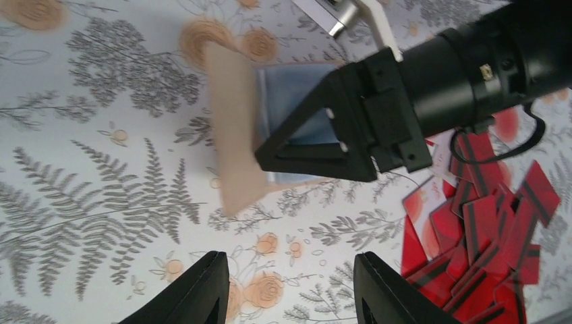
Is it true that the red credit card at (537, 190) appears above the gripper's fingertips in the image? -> yes
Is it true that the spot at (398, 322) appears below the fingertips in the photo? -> yes
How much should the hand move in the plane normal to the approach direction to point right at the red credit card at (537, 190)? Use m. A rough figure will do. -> 0.33 meters right / 0.13 meters down
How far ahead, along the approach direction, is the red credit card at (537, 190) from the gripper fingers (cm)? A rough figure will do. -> 27 centimeters
